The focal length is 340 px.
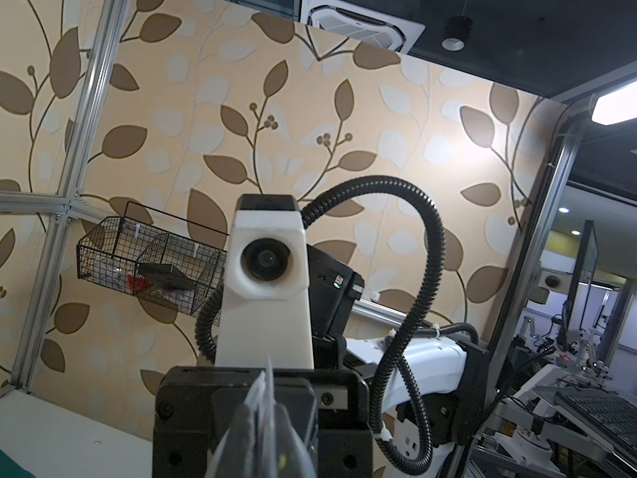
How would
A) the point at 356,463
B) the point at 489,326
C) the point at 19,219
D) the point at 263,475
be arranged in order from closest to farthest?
the point at 263,475 < the point at 356,463 < the point at 19,219 < the point at 489,326

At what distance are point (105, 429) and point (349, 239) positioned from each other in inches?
26.27

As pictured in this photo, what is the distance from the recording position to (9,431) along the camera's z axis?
22.55 inches

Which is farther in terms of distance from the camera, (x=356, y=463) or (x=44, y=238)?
(x=44, y=238)

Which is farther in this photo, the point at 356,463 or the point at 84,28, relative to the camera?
the point at 84,28

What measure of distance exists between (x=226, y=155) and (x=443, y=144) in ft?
1.604

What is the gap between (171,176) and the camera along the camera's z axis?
74.4cm

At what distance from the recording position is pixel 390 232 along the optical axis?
2.645 ft

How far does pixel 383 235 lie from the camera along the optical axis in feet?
2.640

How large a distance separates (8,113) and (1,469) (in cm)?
54.8

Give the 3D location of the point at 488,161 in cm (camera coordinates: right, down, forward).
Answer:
(36.5, -16.2, 82.1)

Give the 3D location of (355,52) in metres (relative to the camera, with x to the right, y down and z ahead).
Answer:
(0.078, -0.390, 0.771)

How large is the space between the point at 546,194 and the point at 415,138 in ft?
0.943

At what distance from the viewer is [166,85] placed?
2.397 ft

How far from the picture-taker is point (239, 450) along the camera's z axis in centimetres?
7.4

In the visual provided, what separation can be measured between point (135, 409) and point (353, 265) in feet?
2.048

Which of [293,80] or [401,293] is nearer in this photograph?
[293,80]

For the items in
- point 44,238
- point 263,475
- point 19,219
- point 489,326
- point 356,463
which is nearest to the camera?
point 263,475

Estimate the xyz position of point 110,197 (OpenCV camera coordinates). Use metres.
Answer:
(-0.495, -0.092, 0.732)

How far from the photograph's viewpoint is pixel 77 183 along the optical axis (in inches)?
27.98

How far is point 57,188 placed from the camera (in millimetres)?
682

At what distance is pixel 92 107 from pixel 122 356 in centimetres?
56.1

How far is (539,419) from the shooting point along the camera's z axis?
82.7cm
